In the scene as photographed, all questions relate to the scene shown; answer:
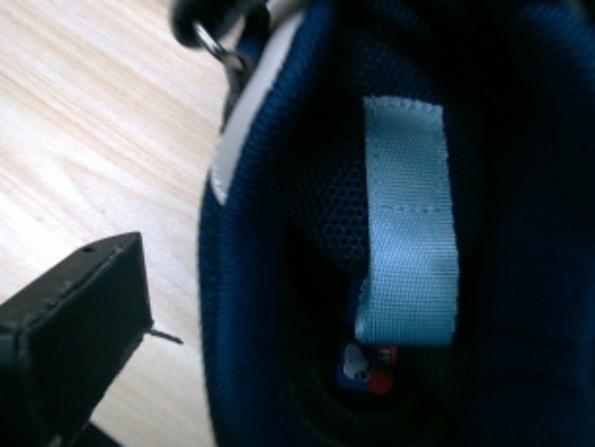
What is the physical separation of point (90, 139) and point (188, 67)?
0.045m

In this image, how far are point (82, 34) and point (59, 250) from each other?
83 mm

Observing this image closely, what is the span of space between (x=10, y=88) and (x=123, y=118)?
0.046 metres

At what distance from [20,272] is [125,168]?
0.171 ft

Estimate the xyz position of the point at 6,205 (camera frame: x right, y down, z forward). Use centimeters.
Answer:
(-10.6, -0.6, 15.8)

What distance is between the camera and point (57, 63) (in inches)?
6.46

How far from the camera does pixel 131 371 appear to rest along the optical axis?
0.148 metres

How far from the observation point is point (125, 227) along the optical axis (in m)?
0.155

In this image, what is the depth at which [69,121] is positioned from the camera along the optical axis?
0.161 meters

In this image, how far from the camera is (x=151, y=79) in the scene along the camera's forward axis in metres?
0.161

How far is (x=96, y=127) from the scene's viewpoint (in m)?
0.160

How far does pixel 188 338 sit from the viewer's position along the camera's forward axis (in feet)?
0.487

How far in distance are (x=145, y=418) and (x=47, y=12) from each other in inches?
6.17

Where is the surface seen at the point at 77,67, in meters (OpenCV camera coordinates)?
(-0.084, -0.060, 0.163)

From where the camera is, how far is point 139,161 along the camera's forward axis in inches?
6.19

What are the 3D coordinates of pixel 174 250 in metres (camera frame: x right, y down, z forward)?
(-0.043, 0.010, 0.152)

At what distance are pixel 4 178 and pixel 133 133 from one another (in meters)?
0.050

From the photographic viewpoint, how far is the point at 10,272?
0.155m
